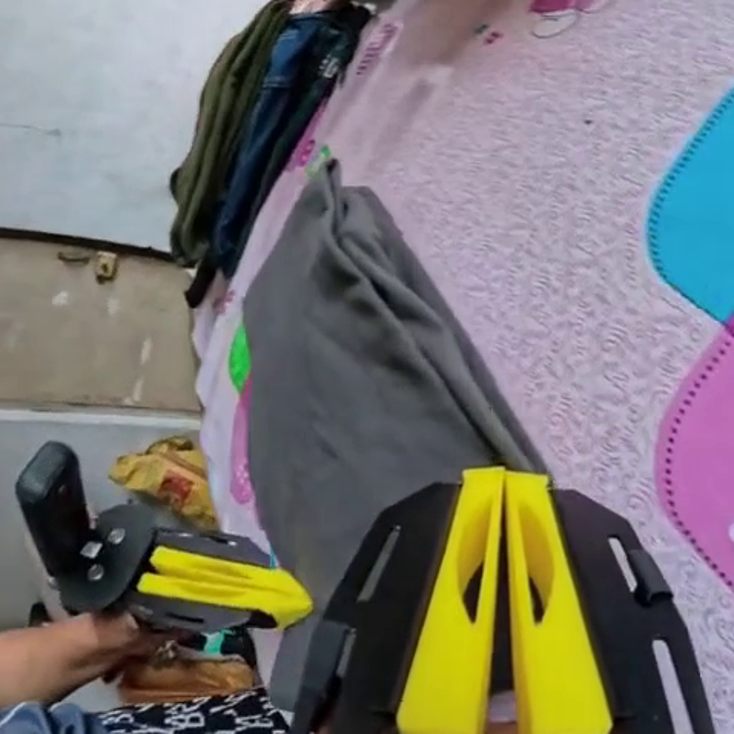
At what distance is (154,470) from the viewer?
7.392 ft

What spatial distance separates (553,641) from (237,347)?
1.895 ft

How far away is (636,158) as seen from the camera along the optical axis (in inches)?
6.93

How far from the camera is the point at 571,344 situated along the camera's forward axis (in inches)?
7.35

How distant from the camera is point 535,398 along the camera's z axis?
0.649 feet

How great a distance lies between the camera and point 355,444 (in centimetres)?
25.9

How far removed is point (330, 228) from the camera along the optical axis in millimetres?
318

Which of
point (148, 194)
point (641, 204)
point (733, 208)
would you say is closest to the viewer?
point (733, 208)

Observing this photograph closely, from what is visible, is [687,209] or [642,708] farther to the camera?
[687,209]

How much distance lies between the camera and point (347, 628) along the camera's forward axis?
2.72 inches

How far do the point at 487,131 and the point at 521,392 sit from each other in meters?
0.190

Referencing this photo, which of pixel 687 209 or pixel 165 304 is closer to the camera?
pixel 687 209

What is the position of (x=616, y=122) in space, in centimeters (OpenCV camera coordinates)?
(11.9, -13.9, 19.0)

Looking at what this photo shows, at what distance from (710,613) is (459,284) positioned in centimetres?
22.0

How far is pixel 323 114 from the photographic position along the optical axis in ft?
1.907

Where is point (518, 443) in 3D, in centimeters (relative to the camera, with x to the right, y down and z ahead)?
(7.2, 3.5, 19.6)

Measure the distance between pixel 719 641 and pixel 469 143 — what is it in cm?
32.6

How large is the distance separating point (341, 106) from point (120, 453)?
2.370 m

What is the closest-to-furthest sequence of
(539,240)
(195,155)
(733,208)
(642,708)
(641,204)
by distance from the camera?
(642,708) < (733,208) < (641,204) < (539,240) < (195,155)

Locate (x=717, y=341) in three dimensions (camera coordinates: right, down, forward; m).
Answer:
(0.130, -0.017, 0.129)

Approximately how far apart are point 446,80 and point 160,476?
238.9 cm

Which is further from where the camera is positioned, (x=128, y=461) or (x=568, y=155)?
(x=128, y=461)

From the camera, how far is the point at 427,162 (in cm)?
32.4
